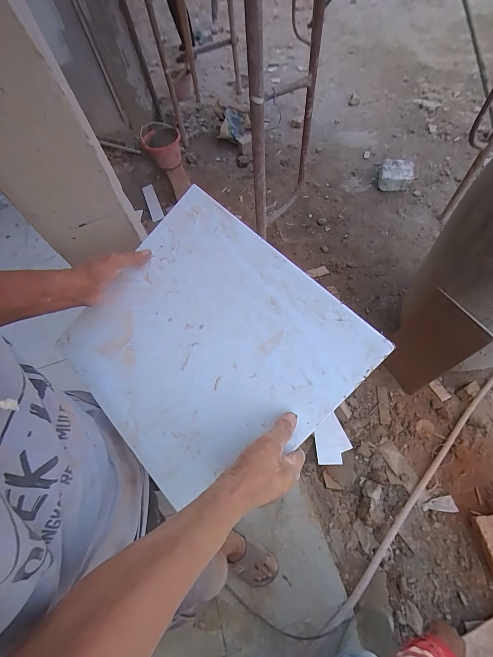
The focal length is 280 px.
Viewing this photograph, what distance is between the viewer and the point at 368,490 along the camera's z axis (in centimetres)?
112.7

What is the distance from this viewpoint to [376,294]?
1.575 metres

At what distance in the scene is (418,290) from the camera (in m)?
1.100

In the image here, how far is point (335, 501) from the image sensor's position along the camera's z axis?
1078mm

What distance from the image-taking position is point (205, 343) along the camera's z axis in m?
0.430

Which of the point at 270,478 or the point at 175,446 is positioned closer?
the point at 270,478

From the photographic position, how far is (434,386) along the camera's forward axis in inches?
51.26

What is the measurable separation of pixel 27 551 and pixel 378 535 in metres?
1.224

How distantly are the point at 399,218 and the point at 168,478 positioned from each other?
6.784 feet

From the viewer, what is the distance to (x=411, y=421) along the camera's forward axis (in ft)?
4.085

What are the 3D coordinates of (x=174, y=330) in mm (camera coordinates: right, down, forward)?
(-114, 4, 448)

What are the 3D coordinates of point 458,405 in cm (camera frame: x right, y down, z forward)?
(93.1, 33.7, 125.1)

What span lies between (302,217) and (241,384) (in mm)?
1898

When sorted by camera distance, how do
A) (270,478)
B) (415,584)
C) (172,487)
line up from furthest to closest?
(415,584) > (172,487) > (270,478)

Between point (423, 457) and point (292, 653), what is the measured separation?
806 mm

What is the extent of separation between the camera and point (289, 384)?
38.6cm

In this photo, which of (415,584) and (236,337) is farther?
(415,584)

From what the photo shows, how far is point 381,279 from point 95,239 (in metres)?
1.535

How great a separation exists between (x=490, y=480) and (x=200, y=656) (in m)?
1.178

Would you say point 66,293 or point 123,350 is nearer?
point 66,293

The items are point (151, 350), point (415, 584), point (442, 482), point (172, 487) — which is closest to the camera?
point (172, 487)

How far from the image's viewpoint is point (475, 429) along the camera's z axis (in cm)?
119.4

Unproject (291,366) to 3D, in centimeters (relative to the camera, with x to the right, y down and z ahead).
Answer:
(6.2, 5.2, 38.8)
